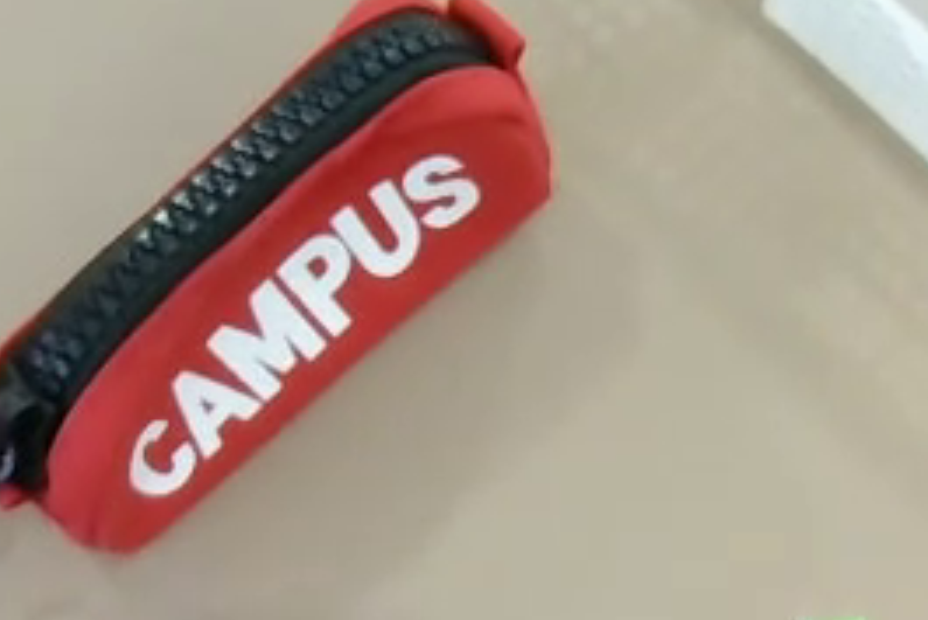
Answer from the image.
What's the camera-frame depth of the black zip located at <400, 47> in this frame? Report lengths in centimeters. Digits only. 37.1
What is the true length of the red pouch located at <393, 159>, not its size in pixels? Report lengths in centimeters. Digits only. 21.0
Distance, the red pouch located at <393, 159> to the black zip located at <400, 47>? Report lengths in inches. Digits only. 1.4
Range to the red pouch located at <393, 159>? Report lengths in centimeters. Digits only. 38.5
